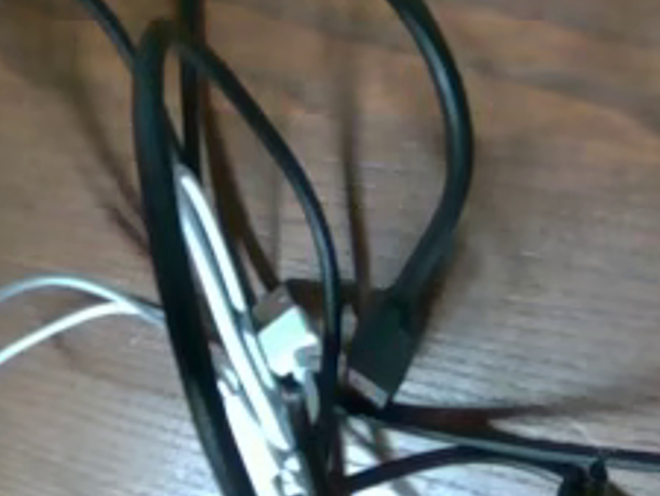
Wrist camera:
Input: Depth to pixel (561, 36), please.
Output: Pixel (561, 36) sits 23.4 centimeters from the camera.
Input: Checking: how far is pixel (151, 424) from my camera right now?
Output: In this image, the depth of pixel (151, 424) is roughly 27.6 centimeters.
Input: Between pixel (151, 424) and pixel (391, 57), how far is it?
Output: The distance separating pixel (391, 57) and pixel (151, 424) is roughly 12.5 centimeters.
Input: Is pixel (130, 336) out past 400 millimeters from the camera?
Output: no
